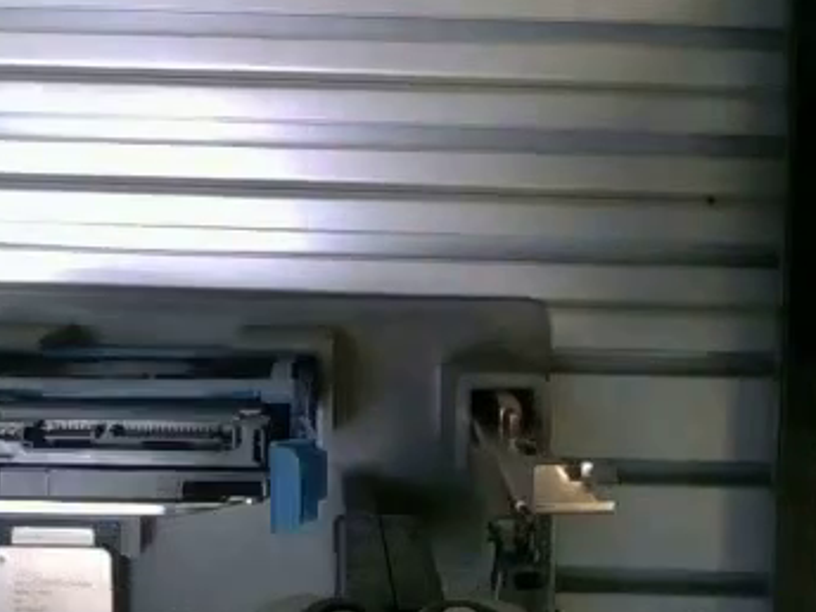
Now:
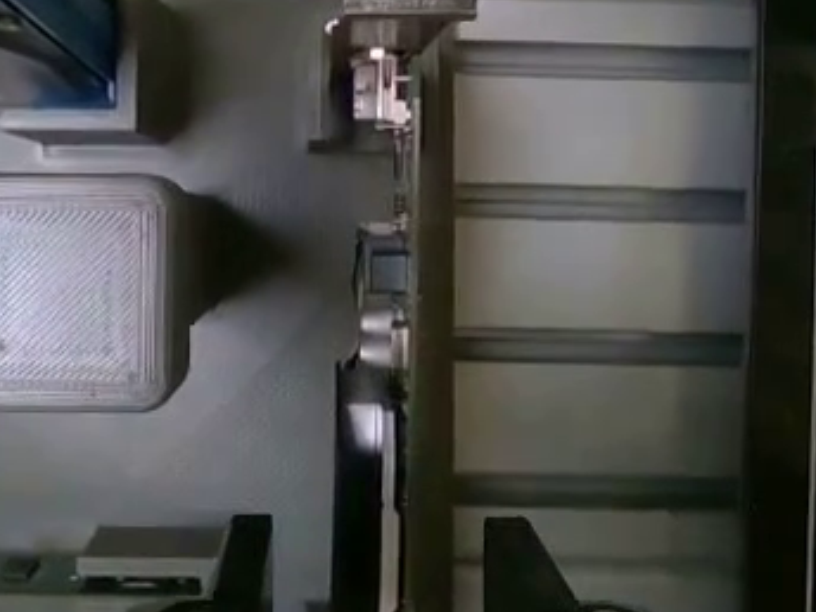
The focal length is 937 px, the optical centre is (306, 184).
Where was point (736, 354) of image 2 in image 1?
[764, 589]
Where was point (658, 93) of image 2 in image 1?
[703, 388]
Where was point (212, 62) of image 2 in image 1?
[364, 369]
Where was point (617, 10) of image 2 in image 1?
[673, 324]
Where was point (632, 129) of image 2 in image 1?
[683, 416]
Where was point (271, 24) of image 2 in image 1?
[409, 339]
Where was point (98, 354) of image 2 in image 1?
out of view
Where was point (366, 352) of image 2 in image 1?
out of view
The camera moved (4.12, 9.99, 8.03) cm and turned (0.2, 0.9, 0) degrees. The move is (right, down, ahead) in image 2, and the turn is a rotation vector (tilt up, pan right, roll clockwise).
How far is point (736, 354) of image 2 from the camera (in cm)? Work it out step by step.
Match in image 1: (764, 589)
Lens distortion: small
With the camera's turn undone = (764, 589) rotated by (-0.2, -0.9, 0) degrees = (747, 590)
Disparity in y = 590 - 354 = 236 px
Pixels from centre = 590 - 184 = 406 px
Depth = (focal length * move down - pixels from centre * move ahead) / disparity = (937 * 9.99 - 406 * 8.03) / 236 = (9360.63 - 3260.18) / 236 = 6100.45 / 236 = 25.8 cm
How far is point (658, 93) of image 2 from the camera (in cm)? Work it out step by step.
Match in image 1: (703, 388)
Lens distortion: small
With the camera's turn undone = (703, 388) rotated by (-0.2, -0.9, 0) degrees = (686, 390)
Disparity in y = 390 - 93 = 297 px
Pixels from centre = 390 - 184 = 206 px
Depth = (focal length * move down - pixels from centre * move ahead) / disparity = (937 * 9.99 - 206 * 8.03) / 297 = (9360.63 - 1654.18) / 297 = 7706.45 / 297 = 25.9 cm
